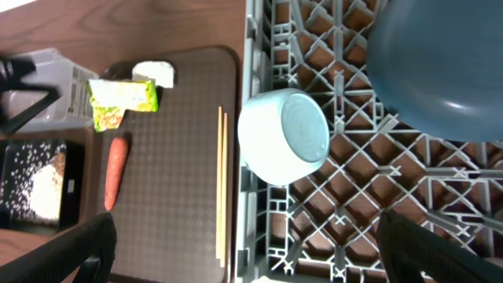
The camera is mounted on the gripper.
(1) how much do i slide the jaws over and up or down so they're lined up on the large dark blue round dish at (x=435, y=47)
(Unit: cm)
Solution: right by 18.0 centimetres, up by 5.1 centimetres
(2) How much approach distance remains between the fingertips and the orange carrot at (x=118, y=156), in cm?
Solution: 32.8 centimetres
(3) How much lateral travel brings the tool tip in line with the orange carrot at (x=118, y=156), in cm?
Solution: left by 23.7 centimetres
(4) What's the approach distance from the fingertips to the large dark blue round dish at (x=435, y=47), in cm?
Solution: 19.0 centimetres
